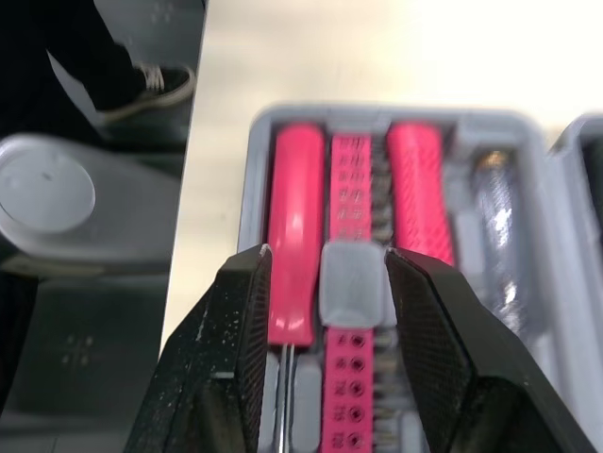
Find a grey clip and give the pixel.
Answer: [351, 284]
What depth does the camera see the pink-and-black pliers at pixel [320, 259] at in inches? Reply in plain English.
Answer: The camera can't see the pink-and-black pliers from here.
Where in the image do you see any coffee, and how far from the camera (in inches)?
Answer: I can't see the coffee here.
